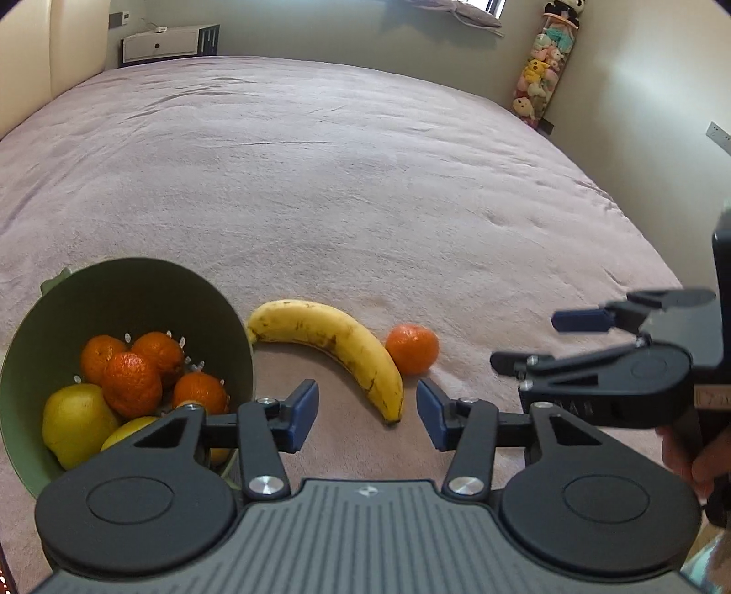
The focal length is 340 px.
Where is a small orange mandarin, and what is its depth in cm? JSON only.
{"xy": [412, 348], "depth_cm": 28.5}
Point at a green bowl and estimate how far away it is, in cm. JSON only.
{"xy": [136, 283], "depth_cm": 22.4}
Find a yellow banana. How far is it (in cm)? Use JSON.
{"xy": [338, 343], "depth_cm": 28.1}
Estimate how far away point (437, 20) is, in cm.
156.3
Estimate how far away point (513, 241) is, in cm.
48.9
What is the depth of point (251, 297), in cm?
31.7
